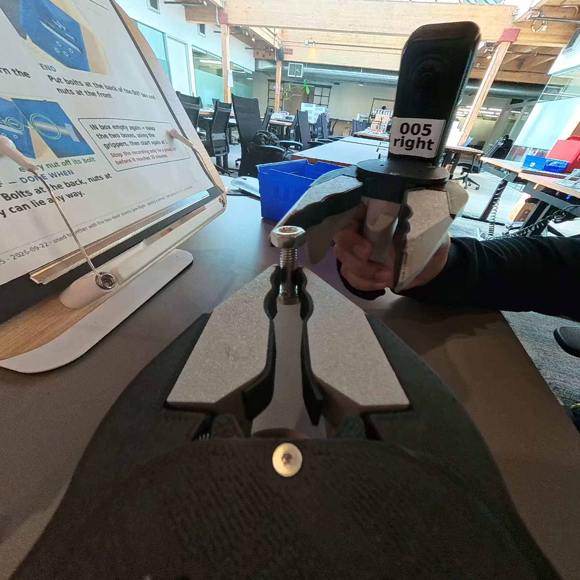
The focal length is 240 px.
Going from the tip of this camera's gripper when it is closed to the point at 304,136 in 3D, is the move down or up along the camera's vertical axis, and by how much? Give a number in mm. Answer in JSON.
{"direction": "up", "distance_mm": 1872}

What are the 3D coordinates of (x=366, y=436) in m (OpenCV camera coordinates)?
(0.019, 0.037, 0.061)

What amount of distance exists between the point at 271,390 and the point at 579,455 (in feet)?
0.901

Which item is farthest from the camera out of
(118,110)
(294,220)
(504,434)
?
(118,110)

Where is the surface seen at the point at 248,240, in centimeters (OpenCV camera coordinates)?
(-7.4, -8.9, 43.7)

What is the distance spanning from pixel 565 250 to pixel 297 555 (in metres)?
0.428

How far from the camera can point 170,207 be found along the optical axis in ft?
0.800

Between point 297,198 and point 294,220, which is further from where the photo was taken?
point 297,198

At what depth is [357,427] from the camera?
5.8cm

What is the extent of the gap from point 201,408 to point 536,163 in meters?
3.644

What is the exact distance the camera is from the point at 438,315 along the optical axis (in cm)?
31.7

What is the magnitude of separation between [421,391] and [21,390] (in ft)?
0.886

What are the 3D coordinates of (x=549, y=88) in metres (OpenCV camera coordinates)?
(5.210, -4.057, 4.889)

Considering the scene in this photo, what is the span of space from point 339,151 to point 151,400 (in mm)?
2489

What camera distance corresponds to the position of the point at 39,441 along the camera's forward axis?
159 millimetres

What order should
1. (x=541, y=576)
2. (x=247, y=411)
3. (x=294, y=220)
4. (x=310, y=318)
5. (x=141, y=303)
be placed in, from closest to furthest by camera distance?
(x=541, y=576) → (x=247, y=411) → (x=310, y=318) → (x=294, y=220) → (x=141, y=303)

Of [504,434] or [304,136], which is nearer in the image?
[504,434]

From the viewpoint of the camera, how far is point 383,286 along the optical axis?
239 millimetres

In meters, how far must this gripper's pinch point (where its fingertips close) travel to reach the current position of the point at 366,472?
0.117

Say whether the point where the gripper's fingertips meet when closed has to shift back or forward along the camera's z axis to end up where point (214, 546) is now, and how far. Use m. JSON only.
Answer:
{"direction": "back", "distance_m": 0.113}

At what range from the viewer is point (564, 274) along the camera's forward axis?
11.48 inches

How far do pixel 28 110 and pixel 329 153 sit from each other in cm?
210.8

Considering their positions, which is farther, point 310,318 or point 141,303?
point 141,303

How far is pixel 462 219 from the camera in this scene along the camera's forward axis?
10.996 feet

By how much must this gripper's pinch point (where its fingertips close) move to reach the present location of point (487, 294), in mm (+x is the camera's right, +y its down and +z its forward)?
(250, 21, 155)

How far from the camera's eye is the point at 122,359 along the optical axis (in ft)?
0.705

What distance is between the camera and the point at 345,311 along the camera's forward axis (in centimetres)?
9.7
